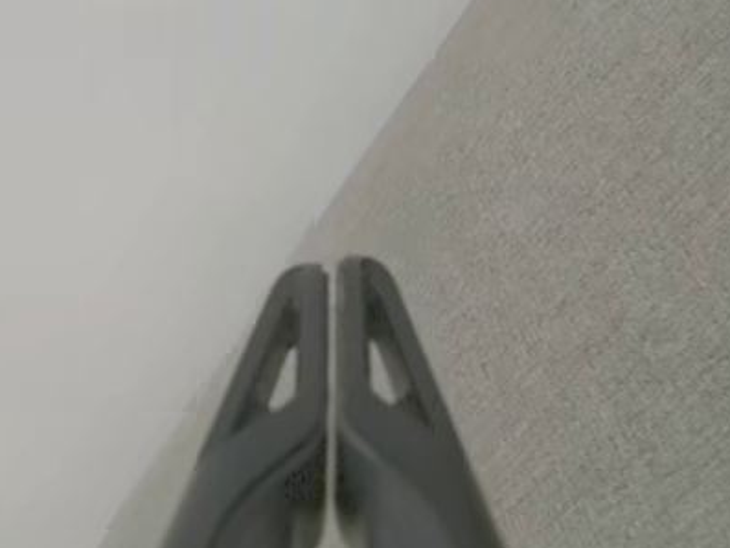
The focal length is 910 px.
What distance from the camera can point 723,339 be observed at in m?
0.21

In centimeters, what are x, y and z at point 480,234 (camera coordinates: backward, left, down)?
(-30.9, -3.9, -1.4)

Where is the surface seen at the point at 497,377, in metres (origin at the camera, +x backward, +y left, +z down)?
(-0.275, -0.038, 0.029)

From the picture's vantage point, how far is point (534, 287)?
0.27 metres

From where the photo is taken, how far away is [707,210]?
0.742 feet

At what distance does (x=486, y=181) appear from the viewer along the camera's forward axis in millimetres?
320

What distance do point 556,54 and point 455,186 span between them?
62 millimetres

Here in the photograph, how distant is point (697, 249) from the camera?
22.5cm

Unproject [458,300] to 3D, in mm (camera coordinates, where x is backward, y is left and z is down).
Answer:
(-306, -31, 8)

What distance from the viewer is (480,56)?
0.36 meters

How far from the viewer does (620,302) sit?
242mm

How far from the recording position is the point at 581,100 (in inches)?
11.23

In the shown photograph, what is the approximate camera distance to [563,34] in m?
0.31

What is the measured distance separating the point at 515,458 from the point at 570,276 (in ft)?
0.17
